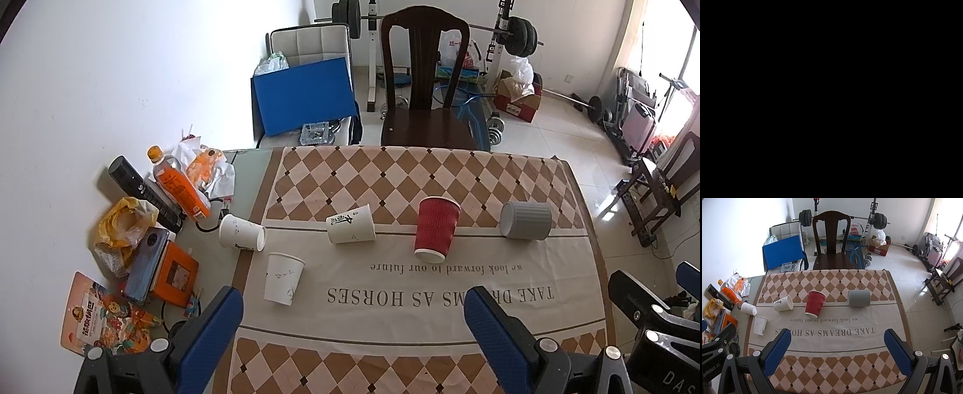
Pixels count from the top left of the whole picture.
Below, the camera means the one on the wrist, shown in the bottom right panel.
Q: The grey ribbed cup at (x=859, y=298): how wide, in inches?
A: Roughly 4.2 in
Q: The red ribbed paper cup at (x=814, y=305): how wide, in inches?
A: Roughly 2.9 in
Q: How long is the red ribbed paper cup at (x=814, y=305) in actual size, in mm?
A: Roughly 121 mm
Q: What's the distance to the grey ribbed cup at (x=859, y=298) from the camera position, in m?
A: Roughly 0.500 m
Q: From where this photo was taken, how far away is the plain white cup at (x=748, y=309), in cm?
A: Roughly 45.9 cm
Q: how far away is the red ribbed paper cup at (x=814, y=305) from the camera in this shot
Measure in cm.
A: Roughly 48.1 cm
